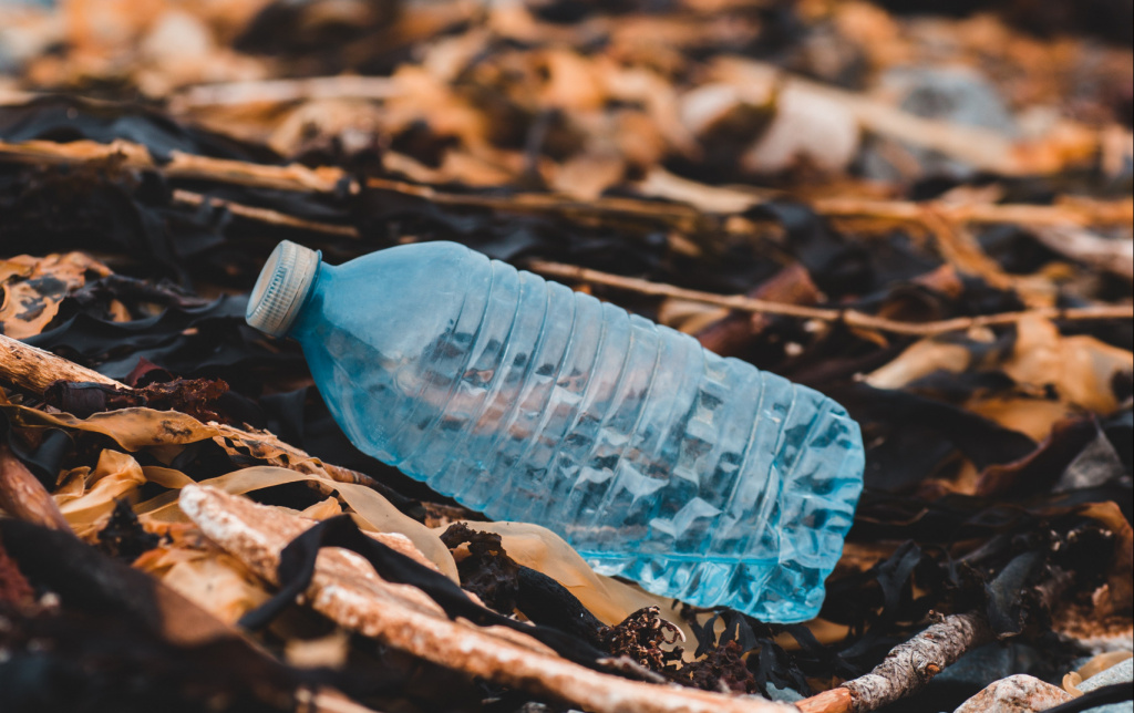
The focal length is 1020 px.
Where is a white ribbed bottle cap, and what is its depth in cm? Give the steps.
Pixel: (281, 288)
Endpoints: (261, 331), (301, 246)
Span in pixels = √((301 - 261)² + (331 - 246)²) = 94 px
Actual span ≈ 2.7 cm
Depth = focal length · actual span / span in pixels = 1020 · 2.7 / 94 = 29.3 cm
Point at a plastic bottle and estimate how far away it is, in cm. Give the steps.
Pixel: (578, 423)
Endpoints: (256, 282), (842, 540)
Span in pixels = √((842 - 256)² + (540 - 282)²) = 640 px
Actual span ≈ 20.8 cm
Depth = focal length · actual span / span in pixels = 1020 · 20.8 / 640 = 33.1 cm
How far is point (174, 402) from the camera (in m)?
0.293
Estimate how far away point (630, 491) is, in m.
0.329
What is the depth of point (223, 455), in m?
0.295
